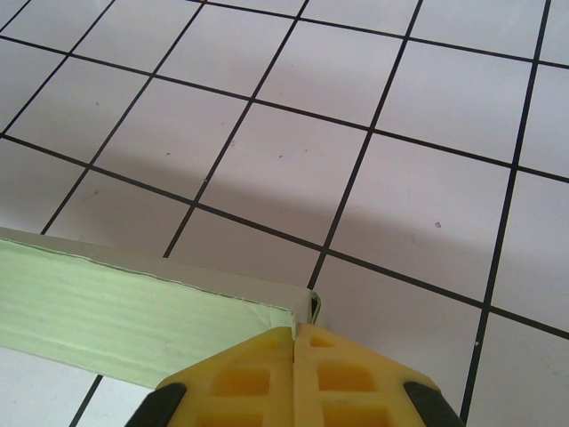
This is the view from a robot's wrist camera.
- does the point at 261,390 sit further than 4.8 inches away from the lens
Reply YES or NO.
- NO
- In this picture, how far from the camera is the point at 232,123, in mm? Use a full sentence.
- In camera coordinates, the point at 232,123 has a depth of 280 millimetres.
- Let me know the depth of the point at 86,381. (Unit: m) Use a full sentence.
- In camera coordinates, the point at 86,381 has a depth of 0.212 metres.
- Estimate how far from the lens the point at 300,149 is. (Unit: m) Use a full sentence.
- The range from the camera to the point at 300,149 is 0.263 metres.
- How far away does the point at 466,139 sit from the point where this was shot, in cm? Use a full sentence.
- The distance from the camera to the point at 466,139 is 24.9 centimetres.
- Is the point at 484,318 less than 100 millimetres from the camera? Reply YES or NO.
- NO
